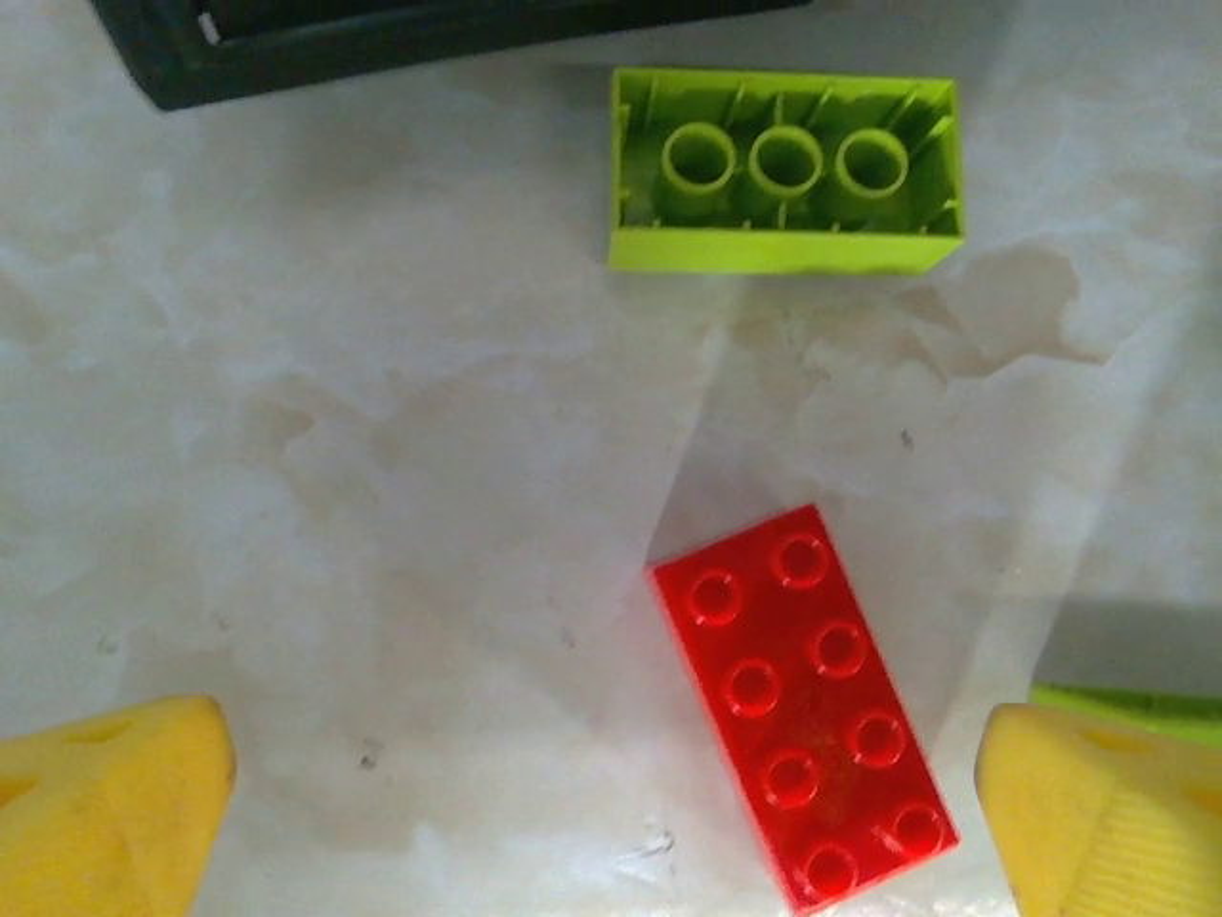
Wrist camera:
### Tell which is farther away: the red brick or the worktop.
the worktop

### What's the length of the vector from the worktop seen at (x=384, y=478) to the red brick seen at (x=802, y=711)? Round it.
3 inches

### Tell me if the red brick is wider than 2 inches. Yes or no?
no

